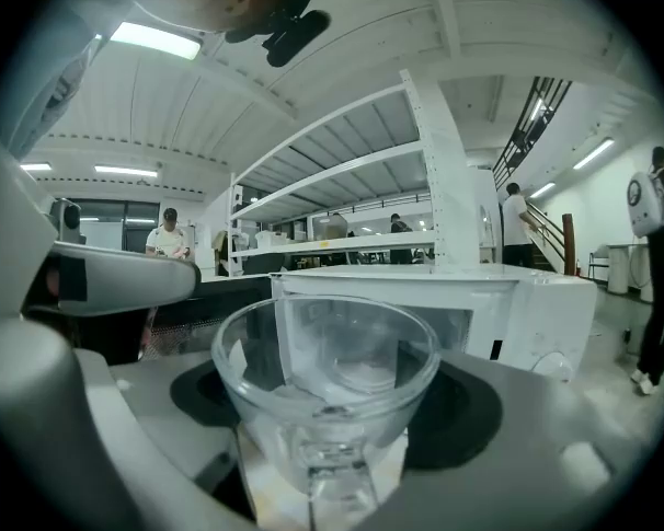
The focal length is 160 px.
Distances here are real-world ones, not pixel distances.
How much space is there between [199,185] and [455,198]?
5089 mm

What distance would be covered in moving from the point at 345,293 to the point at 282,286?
127mm

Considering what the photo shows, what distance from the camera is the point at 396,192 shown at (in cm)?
120.0

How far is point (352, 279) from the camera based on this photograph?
0.685 feet

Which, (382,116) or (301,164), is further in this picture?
(301,164)

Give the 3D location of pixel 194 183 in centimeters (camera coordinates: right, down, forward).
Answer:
(-342.8, -205.2, 316.6)

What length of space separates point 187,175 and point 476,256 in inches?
196.53

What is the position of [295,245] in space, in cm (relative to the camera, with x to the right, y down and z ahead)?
(-24.0, -12.9, 106.3)

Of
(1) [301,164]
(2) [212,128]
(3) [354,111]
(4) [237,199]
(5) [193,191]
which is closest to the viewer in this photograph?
(3) [354,111]

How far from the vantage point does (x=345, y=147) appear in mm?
1207

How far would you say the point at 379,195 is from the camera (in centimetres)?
127.9

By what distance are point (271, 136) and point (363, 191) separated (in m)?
1.97

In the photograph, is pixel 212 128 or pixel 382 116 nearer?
pixel 382 116

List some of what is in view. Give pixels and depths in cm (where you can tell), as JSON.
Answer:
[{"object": "cup", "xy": [325, 362]}, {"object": "white microwave", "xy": [466, 297], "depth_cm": 14.0}]

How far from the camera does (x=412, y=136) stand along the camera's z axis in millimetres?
1012

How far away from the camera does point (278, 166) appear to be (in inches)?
56.48

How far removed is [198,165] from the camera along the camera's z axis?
2.30m

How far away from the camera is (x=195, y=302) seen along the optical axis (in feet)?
0.62
